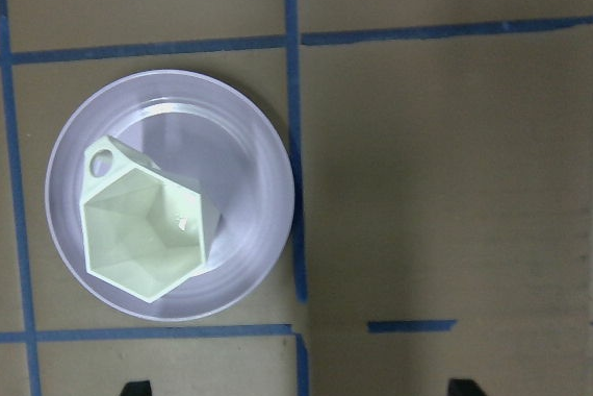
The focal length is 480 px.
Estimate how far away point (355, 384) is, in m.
0.415
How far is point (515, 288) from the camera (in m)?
0.398
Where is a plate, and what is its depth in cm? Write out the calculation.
Position in the image: (201, 130)
Endpoints: (169, 70), (169, 320)
Apparent span = 320 - 70 = 250 px
Physical span ≈ 19.9 cm
Distance from the camera = focal length × physical span / apparent span = 480 × 19.9 / 250 = 38.2 cm
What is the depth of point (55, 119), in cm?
40.6
